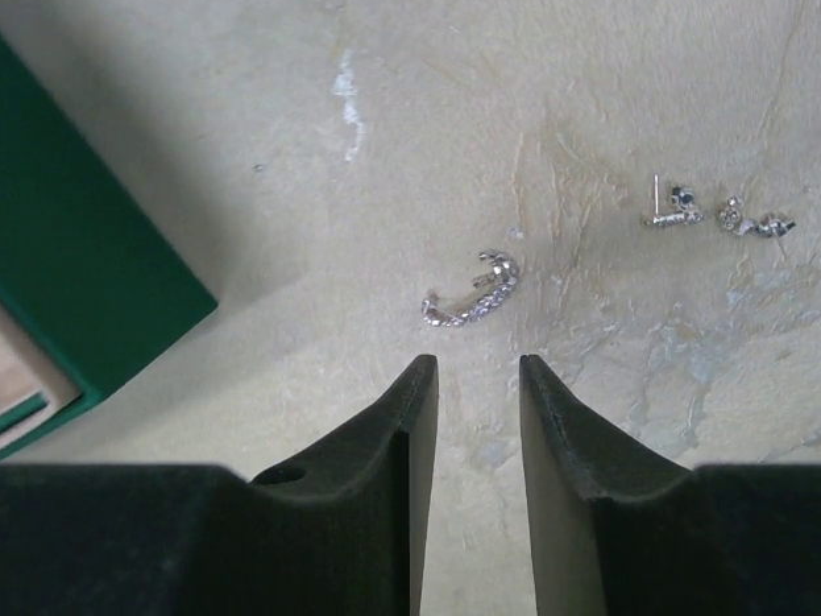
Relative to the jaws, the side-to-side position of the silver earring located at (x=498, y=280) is 0.6 centimeters to the right.
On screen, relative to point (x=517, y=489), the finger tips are higher.
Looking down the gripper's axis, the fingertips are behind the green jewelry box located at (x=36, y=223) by 2.5 centimeters.
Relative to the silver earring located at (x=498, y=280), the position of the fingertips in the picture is lower.
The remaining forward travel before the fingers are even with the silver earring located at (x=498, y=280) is 3.7 centimeters.
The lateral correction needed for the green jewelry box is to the left.
